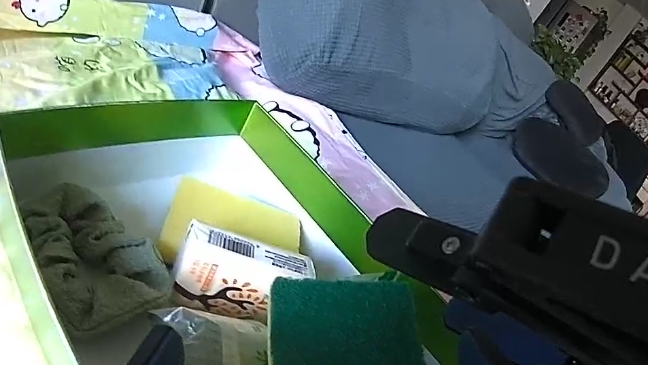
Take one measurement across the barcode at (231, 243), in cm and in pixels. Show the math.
True size ≈ 2.7 cm
Opposite edges: (208, 235), (254, 251)
Size in the image = √((254 - 208)² + (251 - 235)²) = 49 px
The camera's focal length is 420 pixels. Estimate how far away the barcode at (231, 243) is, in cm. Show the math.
Distance = focal length × true size / size in the image = 420 × 2.7 / 49 = 23.1 cm
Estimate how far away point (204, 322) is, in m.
0.174
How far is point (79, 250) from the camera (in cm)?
20.0
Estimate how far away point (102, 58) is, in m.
0.398
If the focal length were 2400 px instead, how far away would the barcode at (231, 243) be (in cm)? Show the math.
Distance = focal length × true size / size in the image = 2400 × 2.7 / 49 = 132.2 cm
